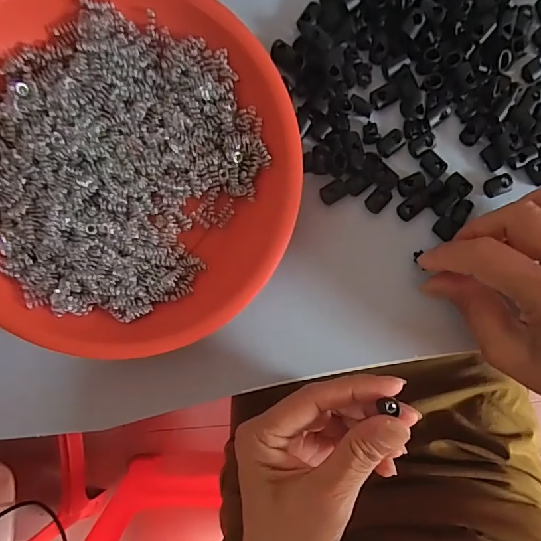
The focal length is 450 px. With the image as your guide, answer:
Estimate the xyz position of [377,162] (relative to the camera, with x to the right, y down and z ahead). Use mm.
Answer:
(64, -61, 271)

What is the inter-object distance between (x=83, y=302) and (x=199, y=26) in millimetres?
159

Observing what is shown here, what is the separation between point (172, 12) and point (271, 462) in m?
0.238

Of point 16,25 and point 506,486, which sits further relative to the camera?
point 506,486

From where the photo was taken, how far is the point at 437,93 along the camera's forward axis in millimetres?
265

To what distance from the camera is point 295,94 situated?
277mm

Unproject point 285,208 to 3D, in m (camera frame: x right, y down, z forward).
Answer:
(0.009, -0.031, 0.248)

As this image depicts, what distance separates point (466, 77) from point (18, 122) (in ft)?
0.785

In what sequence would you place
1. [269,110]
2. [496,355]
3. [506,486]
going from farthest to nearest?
[506,486], [269,110], [496,355]

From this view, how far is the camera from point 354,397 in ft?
0.688

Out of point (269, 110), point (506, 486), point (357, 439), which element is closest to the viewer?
point (357, 439)

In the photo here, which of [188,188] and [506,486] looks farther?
[506,486]

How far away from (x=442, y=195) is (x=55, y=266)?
0.221 m

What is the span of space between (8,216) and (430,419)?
352 mm

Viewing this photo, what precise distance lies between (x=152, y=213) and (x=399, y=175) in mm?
144

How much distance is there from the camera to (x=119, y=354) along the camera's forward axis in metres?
0.248

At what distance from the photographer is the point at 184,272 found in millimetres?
263

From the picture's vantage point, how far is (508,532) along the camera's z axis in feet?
1.026

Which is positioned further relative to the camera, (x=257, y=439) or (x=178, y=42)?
(x=178, y=42)

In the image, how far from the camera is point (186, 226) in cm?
26.8

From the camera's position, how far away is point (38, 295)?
252 millimetres

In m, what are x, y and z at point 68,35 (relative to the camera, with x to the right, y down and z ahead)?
(-0.103, -0.118, 0.268)

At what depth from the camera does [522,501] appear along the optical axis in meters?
0.336
